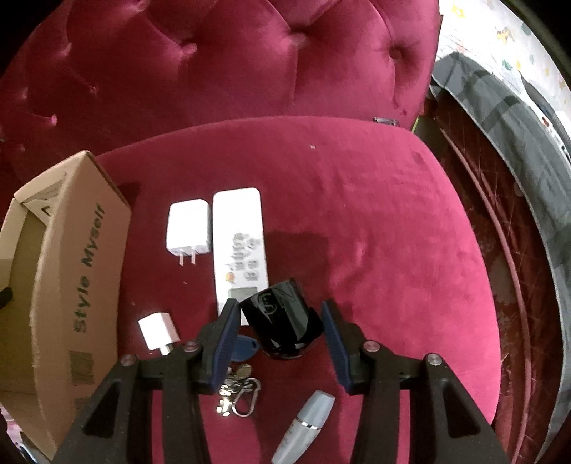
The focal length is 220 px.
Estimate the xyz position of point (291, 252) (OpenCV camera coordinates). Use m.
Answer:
(0.009, 0.006, 0.222)

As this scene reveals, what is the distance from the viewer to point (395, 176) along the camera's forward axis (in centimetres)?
26.8

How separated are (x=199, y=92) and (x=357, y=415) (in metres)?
0.489

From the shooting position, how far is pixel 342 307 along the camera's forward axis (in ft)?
0.666

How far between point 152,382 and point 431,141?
78.8cm

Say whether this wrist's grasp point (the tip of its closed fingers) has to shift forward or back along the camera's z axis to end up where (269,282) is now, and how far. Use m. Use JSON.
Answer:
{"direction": "forward", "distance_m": 0.081}

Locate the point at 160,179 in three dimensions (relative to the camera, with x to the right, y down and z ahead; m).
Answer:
(-0.170, -0.095, 0.265)

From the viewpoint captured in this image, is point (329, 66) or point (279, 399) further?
point (329, 66)

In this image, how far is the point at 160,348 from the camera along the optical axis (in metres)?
0.163

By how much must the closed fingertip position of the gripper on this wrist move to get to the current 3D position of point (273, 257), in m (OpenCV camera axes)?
(-0.010, -0.026, 0.091)

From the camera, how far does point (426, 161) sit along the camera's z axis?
0.292m

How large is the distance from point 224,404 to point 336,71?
1.558 ft

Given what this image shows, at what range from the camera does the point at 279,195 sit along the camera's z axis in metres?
0.248

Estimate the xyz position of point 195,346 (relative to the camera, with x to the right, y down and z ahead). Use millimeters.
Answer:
(-35, 40, 77)

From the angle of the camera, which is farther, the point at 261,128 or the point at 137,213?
the point at 261,128

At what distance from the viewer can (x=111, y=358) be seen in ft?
0.507

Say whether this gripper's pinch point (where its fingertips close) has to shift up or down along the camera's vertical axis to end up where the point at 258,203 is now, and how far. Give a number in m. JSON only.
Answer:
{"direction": "up", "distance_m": 0.079}

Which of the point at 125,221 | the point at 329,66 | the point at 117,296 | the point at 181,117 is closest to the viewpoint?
the point at 117,296

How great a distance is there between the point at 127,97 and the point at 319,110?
35.2cm

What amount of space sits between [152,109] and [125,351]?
0.379m

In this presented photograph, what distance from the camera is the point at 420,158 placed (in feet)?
0.963

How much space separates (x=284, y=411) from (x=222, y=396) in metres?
0.059

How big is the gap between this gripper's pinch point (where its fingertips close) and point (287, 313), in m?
0.020

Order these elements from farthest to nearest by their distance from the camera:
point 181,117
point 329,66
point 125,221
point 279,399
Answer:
point 181,117
point 329,66
point 125,221
point 279,399

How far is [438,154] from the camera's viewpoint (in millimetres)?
500

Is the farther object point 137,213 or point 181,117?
point 181,117

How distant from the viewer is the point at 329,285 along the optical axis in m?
0.211
